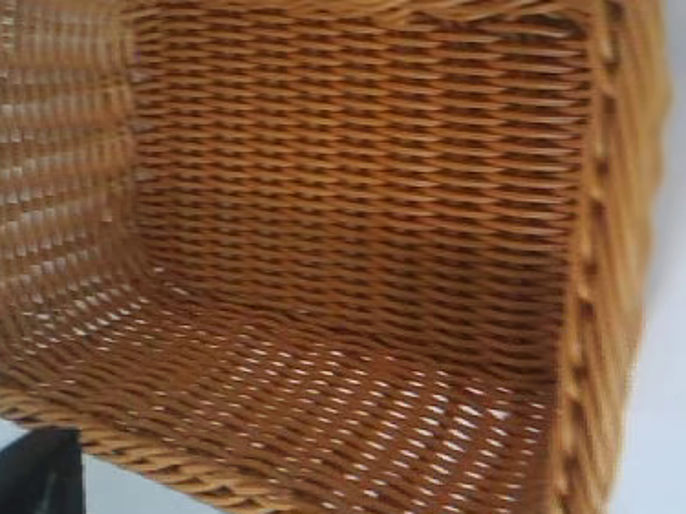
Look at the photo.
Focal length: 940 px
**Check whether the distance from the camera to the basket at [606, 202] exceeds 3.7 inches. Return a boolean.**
True

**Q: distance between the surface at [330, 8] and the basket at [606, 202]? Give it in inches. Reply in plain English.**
Best guess: 6.1 inches.

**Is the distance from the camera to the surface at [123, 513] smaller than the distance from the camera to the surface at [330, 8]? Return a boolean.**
False

